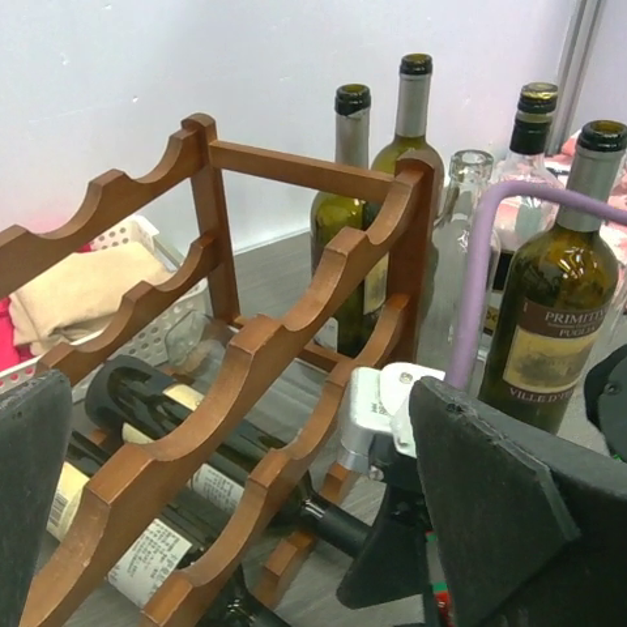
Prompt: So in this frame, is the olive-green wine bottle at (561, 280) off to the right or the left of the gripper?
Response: right

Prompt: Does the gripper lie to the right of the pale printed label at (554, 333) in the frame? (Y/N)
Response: N

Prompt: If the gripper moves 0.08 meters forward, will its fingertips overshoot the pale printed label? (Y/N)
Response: N

